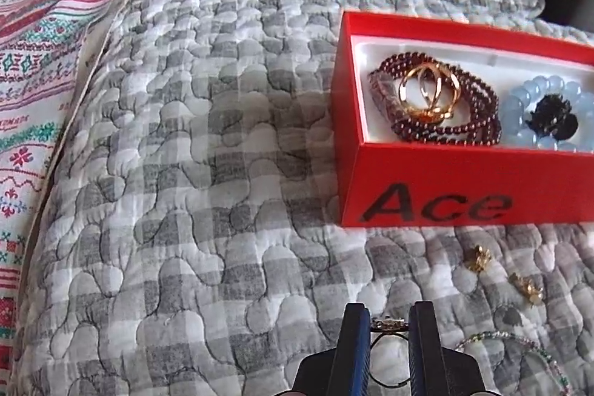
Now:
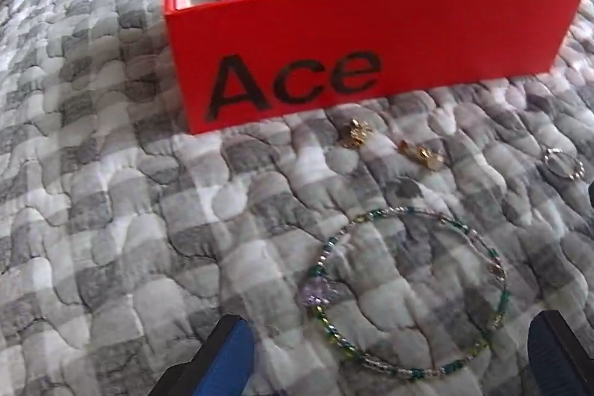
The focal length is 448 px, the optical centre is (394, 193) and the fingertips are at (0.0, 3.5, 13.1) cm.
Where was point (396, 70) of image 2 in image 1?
[521, 208]
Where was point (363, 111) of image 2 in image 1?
[485, 236]
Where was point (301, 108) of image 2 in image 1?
[437, 224]
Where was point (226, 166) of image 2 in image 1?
[370, 266]
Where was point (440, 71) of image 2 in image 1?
[552, 213]
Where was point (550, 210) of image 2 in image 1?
out of view
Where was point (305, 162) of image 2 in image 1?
[437, 278]
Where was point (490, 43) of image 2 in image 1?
out of view
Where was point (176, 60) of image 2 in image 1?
[353, 175]
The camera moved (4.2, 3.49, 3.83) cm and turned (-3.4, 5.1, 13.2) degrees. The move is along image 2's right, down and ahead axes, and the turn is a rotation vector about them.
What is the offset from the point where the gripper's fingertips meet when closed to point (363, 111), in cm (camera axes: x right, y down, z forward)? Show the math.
In image 1: (485, 236)
Lens distortion: small
Without the rotation = (485, 236) rotated by (3.4, -5.1, -13.2) degrees = (448, 192)
Shift in x = 448 - 363 = 85 px
Pixels from centre = 448 - 394 = 54 px
Depth = (focal length × move right - pixels from centre × move ahead) / shift = (448 × 4.2 - 54 × 3.83) / 85 = (1881.6 - 206.82) / 85 = 1674.78 / 85 = 19.7 cm
Right of the camera = (x - centre x) × depth / focal length = (363 - 394) × 19.7 / 448 = -1.4 cm
Down from the camera = (y - centre y) × depth / focal length = (111 - 193) × 19.7 / 448 = -3.6 cm
Offset = (right, down, depth) - fingertips = (-1.4, -3.6, 19.7) - (0.0, 3.5, 13.1) = (-1.4, -7.1, 6.6) cm
Between the fingers? no
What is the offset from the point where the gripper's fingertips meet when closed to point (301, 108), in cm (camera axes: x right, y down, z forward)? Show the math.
In image 1: (437, 224)
Lens distortion: small
Without the rotation = (437, 224) rotated by (3.4, -5.1, -13.2) degrees = (400, 191)
Shift in x = 400 - 301 = 99 px
Pixels from centre = 400 - 394 = 6 px
Depth = (focal length × move right - pixels from centre × move ahead) / shift = (448 × 4.2 - 6 × 3.83) / 99 = (1881.6 - 22.98) / 99 = 1858.62 / 99 = 18.8 cm
Right of the camera ≈ -4.0 cm
Down from the camera ≈ -3.7 cm
Offset = (right, down, depth) - fingertips = (-4.0, -3.7, 18.8) - (0.0, 3.5, 13.1) = (-4.0, -7.2, 5.7) cm
Between the fingers? no
